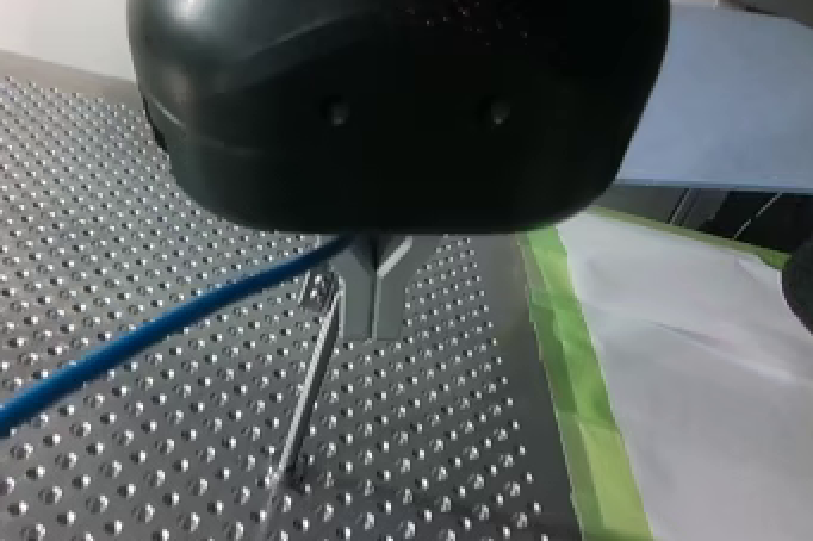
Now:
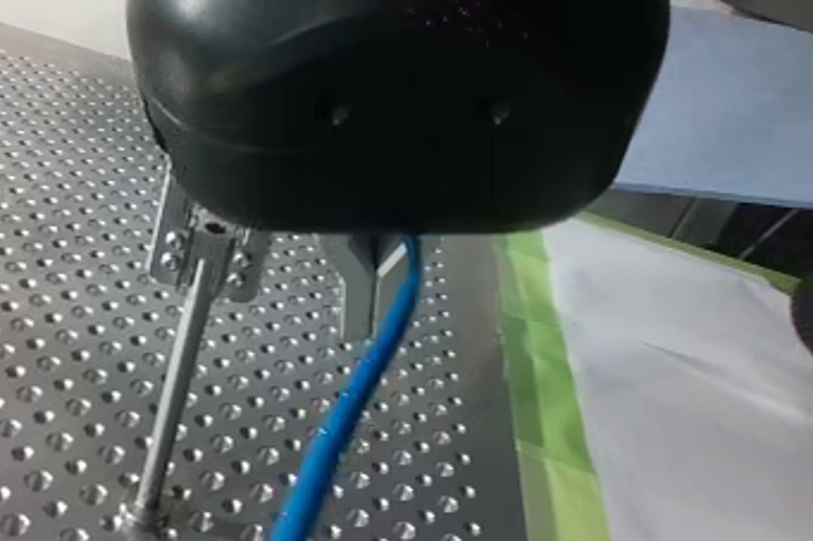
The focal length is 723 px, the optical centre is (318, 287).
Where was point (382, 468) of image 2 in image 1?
[452, 435]
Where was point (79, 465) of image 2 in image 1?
[231, 442]
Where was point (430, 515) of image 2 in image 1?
[493, 470]
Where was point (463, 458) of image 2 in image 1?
[514, 425]
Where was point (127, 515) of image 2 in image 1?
[273, 476]
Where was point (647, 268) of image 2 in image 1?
[653, 255]
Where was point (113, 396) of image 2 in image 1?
[241, 390]
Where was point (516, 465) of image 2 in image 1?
[556, 429]
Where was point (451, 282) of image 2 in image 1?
[486, 279]
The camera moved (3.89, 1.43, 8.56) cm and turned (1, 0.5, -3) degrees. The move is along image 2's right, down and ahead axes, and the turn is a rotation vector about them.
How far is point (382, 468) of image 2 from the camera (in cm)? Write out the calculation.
Match in image 1: (452, 435)
Lens distortion: small
Corrected for the turn = (452, 435) rotated by (-1, -0.5, 3) degrees = (438, 455)
Shift in x = 438 - 382 = 56 px
Pixels from centre = 438 - 318 = 120 px
Depth = (focal length * move right - pixels from centre * move ahead) / shift = (723 * 3.89 - 120 * 8.56) / 56 = (2812.47 - 1027.2) / 56 = 1785.27 / 56 = 31.9 cm
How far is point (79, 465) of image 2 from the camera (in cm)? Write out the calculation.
Match in image 1: (231, 442)
Lens distortion: small
Corrected for the turn = (231, 442) rotated by (-1, -0.5, 3) degrees = (216, 450)
Shift in x = 216 - 79 = 137 px
Pixels from centre = 216 - 318 = -102 px
Depth = (focal length * move right - pixels from centre * move ahead) / shift = (723 * 3.89 - (-102) * 8.56) / 137 = (2812.47 - (-873.12)) / 137 = 3685.59 / 137 = 26.9 cm
